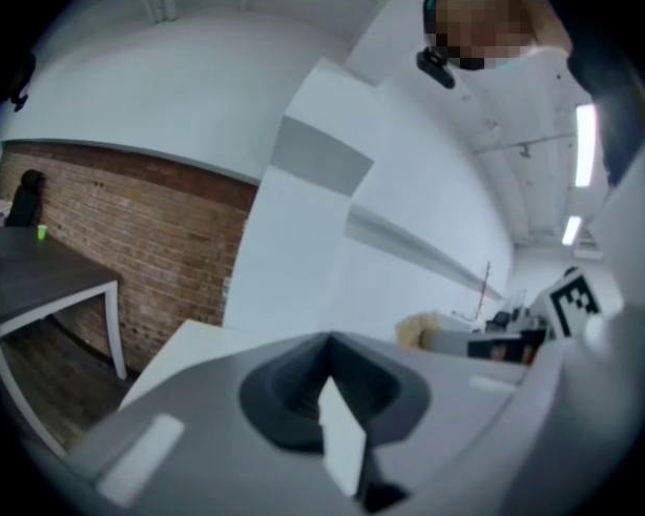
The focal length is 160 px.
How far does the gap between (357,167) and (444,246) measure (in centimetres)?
102.7

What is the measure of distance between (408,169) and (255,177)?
955 millimetres

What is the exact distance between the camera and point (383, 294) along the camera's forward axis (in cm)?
109.1

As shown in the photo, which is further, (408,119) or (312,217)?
(408,119)

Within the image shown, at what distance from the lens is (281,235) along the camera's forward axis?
25.08 inches

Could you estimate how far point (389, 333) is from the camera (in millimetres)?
1155

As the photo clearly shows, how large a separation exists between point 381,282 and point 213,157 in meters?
1.21

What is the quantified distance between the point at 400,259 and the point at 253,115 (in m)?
1.29

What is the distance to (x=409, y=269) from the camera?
1167 millimetres

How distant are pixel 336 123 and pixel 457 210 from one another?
1.39m

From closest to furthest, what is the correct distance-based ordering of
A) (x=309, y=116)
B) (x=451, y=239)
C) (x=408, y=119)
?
(x=309, y=116) → (x=408, y=119) → (x=451, y=239)

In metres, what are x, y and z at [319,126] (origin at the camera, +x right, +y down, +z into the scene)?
(-0.013, -0.498, 0.498)

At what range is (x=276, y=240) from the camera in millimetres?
632

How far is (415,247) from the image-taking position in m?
1.18

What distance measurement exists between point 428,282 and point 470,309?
143.1 centimetres

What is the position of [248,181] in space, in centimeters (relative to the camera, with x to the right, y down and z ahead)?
(-35.9, -36.9, 68.3)

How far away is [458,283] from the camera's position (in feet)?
5.02

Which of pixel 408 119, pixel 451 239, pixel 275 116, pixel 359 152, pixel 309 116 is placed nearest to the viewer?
pixel 309 116

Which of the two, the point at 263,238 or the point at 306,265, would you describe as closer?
the point at 263,238

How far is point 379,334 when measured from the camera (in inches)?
44.08

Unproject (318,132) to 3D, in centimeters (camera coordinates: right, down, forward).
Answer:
(-1.6, -47.3, 50.7)

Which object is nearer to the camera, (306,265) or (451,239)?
(306,265)

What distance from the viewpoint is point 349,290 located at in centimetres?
98.1
